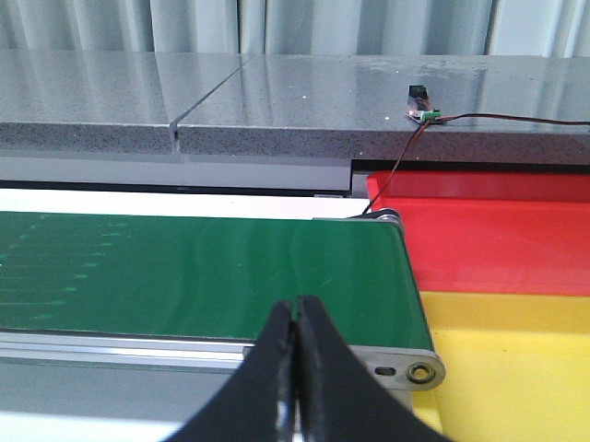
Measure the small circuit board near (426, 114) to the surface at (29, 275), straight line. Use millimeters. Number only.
445
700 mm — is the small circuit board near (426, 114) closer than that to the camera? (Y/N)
Y
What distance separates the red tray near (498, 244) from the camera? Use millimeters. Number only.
489
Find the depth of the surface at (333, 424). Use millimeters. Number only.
65
